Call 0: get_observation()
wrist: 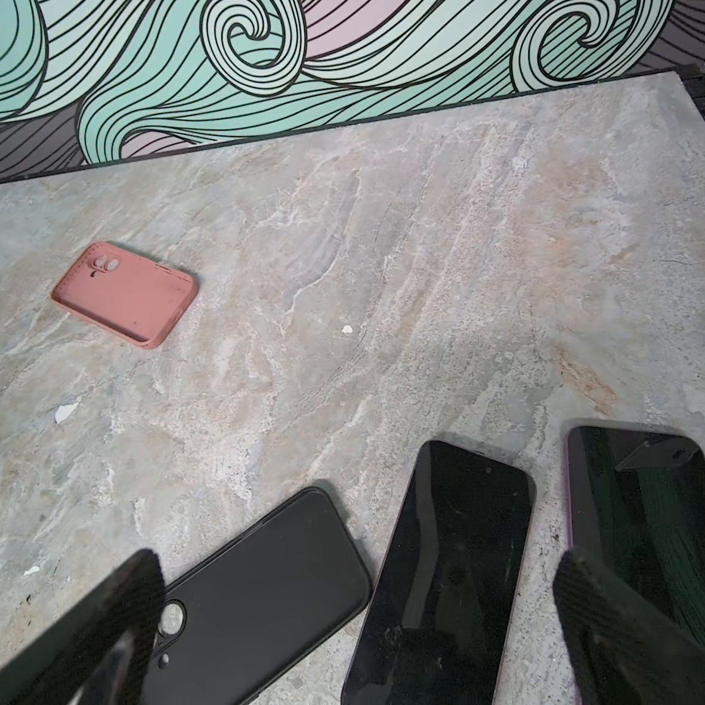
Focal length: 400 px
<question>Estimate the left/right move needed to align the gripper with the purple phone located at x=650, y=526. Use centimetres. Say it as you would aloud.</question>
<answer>right: sixteen centimetres</answer>
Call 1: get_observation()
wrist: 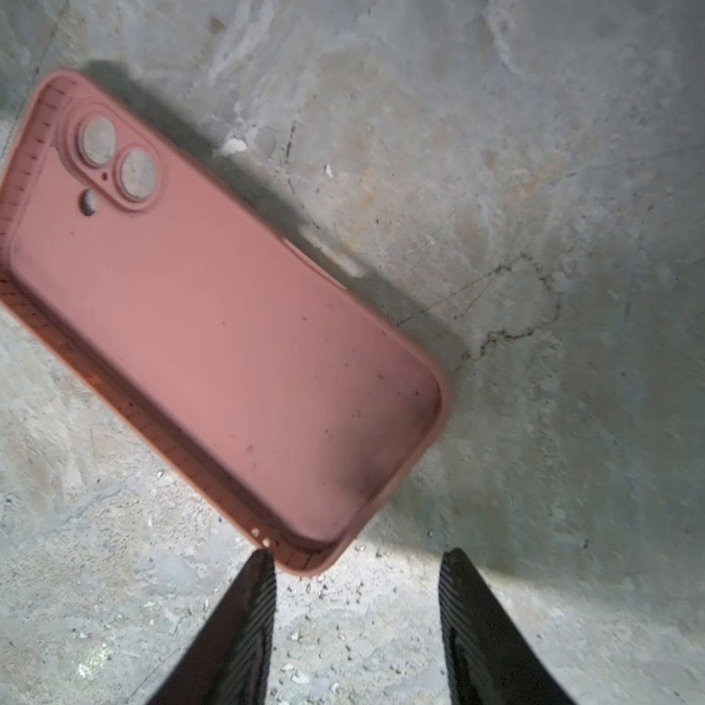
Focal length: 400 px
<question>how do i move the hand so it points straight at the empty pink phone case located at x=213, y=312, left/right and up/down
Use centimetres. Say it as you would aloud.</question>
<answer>left: four centimetres; up: four centimetres</answer>
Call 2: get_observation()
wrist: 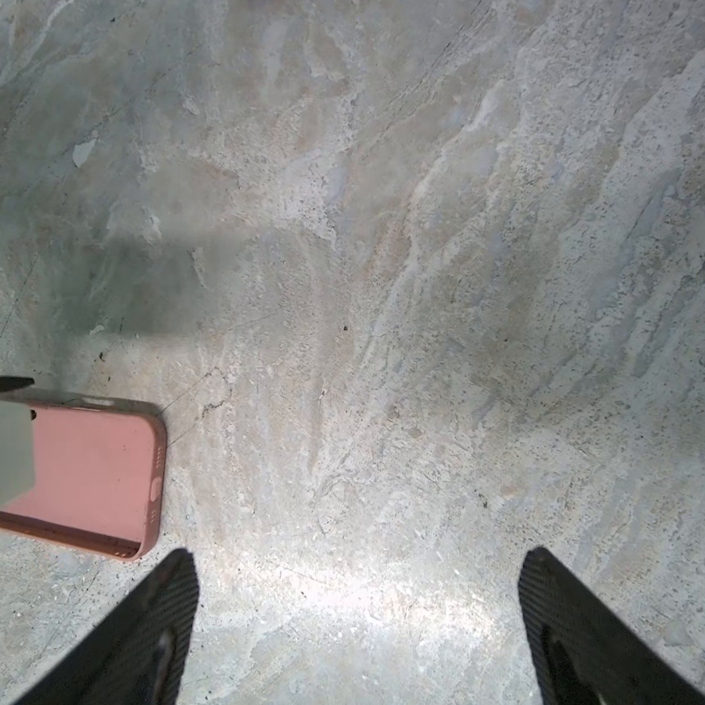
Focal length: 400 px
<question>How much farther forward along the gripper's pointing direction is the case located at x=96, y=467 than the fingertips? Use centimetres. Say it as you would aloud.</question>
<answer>twelve centimetres</answer>
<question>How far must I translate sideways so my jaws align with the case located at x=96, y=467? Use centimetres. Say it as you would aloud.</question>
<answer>left: fifteen centimetres</answer>
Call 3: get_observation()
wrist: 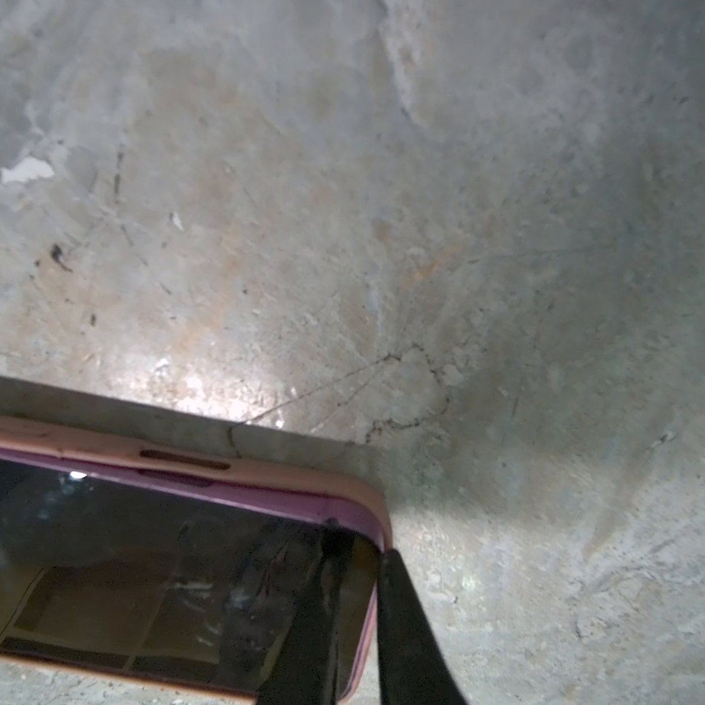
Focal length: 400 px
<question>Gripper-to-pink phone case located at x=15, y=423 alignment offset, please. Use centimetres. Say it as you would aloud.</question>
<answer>left: eight centimetres; up: three centimetres</answer>
